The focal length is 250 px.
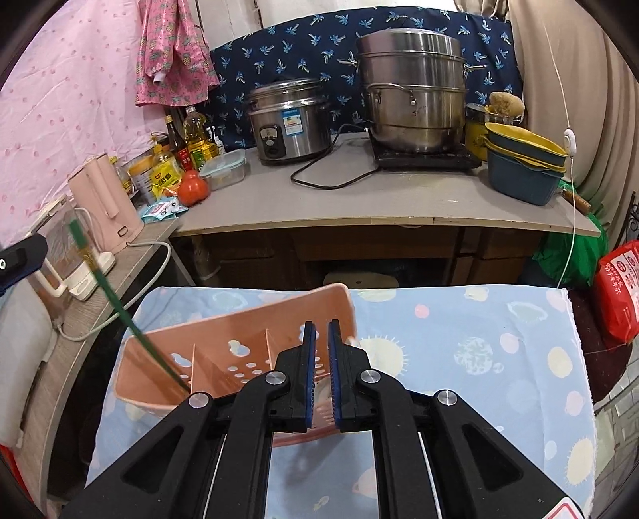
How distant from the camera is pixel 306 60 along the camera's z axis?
66.4 centimetres

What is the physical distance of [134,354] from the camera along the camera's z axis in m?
0.159

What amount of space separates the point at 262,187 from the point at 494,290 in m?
0.571

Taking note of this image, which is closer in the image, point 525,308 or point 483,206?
point 525,308

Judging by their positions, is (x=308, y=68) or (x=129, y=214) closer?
(x=129, y=214)

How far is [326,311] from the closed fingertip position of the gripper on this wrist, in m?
0.043

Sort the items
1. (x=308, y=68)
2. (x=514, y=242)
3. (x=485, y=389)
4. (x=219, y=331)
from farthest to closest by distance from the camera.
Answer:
(x=308, y=68) > (x=514, y=242) > (x=485, y=389) > (x=219, y=331)

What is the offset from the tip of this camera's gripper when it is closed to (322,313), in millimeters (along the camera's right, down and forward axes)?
(0, -5, 43)

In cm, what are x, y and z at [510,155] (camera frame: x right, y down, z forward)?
(39.2, -23.4, 36.2)

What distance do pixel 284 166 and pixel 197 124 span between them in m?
0.371

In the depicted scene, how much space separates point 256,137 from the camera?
66.4 centimetres

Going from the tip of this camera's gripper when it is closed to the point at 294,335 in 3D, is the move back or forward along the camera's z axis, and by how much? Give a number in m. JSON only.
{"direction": "forward", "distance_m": 0.053}

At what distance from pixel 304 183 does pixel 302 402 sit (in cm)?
54.8

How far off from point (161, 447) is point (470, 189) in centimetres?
61.5

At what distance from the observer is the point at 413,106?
444 mm

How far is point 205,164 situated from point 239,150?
126mm

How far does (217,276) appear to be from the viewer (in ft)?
2.620

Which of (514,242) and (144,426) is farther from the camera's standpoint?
(514,242)

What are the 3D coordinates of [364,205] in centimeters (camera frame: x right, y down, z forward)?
(8.4, -12.1, 46.5)

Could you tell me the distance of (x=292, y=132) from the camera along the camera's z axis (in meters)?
0.624

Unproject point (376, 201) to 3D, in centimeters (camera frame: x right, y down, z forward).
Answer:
(10.8, -13.3, 47.2)

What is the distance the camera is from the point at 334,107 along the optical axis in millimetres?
817

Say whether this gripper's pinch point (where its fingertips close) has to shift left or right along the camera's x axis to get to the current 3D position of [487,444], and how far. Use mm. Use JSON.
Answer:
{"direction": "right", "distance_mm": 45}

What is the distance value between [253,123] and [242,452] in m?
0.790

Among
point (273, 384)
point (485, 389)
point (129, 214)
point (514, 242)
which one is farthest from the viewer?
point (514, 242)

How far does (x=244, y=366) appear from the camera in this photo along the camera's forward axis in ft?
0.639

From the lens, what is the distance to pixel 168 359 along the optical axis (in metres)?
0.181
